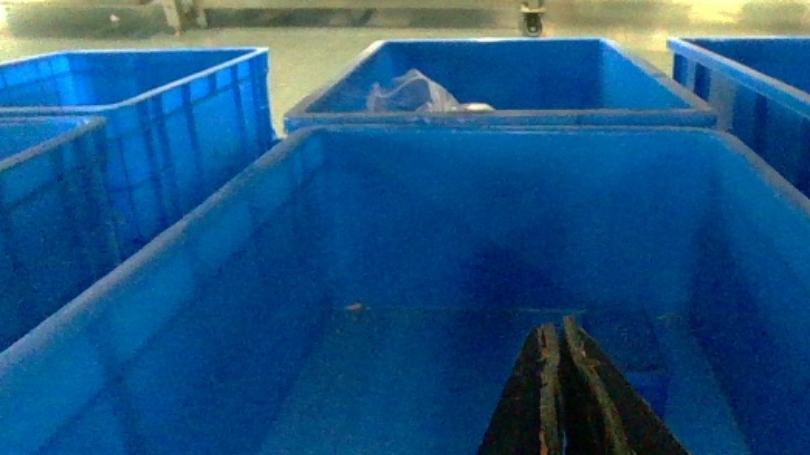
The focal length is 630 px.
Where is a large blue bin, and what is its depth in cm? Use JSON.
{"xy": [603, 71], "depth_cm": 88.6}
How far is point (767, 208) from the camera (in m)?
0.355
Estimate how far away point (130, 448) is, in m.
0.253
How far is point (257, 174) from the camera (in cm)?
37.3
